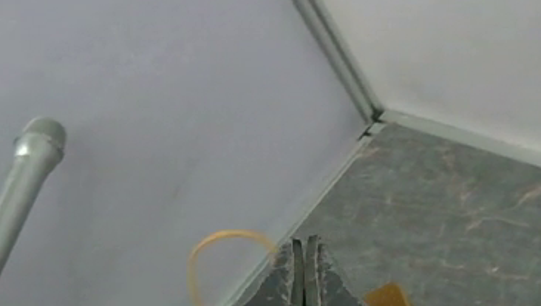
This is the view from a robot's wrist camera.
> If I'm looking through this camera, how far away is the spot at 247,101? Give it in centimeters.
about 92.8 cm
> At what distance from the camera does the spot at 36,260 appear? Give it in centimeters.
about 80.8 cm
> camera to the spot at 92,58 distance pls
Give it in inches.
about 30.9 in
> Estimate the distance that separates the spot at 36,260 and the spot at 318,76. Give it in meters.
about 0.481 m
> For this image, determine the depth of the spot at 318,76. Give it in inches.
about 39.0 in
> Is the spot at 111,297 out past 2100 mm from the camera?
no
